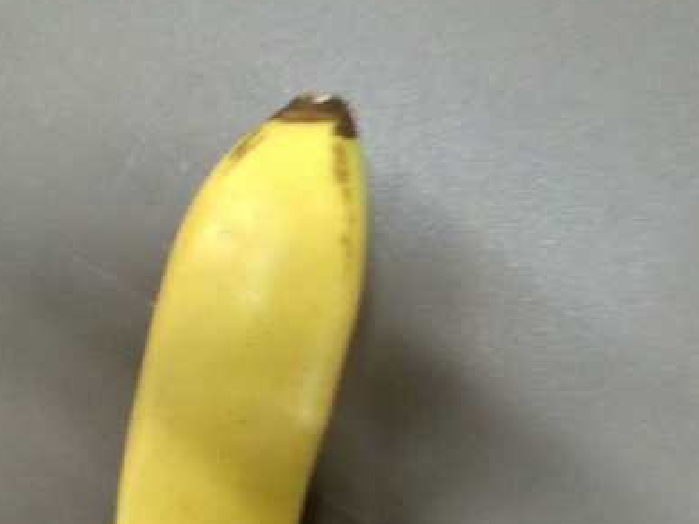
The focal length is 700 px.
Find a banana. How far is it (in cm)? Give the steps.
Location: (255, 318)
Endpoints: (131, 415), (323, 429)
Size in pixels = √((323 - 131)² + (429 - 415)²) = 193 px
Actual size ≈ 3.2 cm
Distance = focal length × actual size / size in pixels = 700 × 3.2 / 193 = 11.6 cm
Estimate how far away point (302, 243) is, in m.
0.113
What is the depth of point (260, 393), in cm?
11.1
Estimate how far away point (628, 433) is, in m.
0.140
